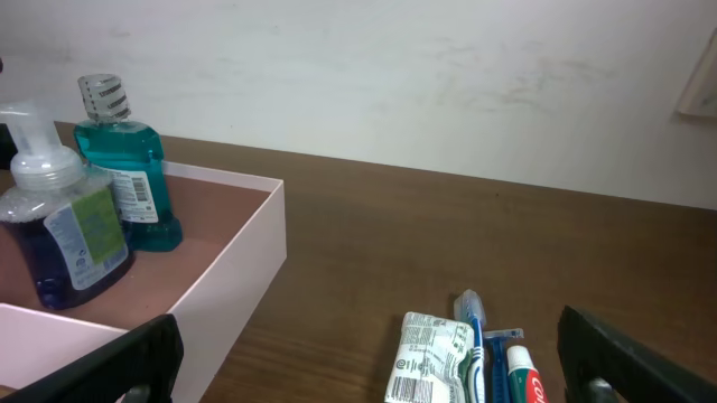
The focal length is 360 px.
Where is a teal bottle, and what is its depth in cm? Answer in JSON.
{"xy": [118, 141], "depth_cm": 31.2}
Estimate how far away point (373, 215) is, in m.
0.48
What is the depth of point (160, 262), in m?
0.37
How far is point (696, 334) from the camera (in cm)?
33.7
